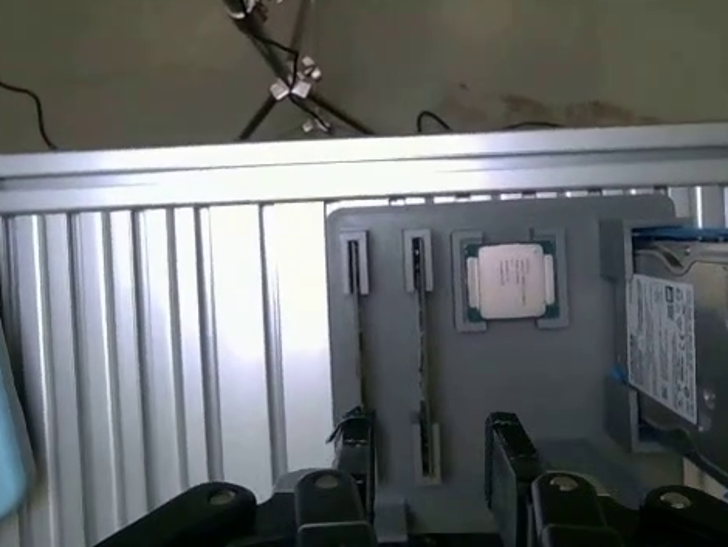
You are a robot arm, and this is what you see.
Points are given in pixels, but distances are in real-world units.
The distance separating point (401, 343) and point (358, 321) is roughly 29 mm.
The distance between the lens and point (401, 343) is 360 mm.
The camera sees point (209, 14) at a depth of 1198 mm.
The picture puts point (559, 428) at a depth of 362 mm.
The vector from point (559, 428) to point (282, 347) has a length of 172 mm.
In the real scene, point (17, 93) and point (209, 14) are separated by 421 mm, point to point.
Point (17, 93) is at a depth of 1216 mm.
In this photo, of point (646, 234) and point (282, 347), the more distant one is point (282, 347).
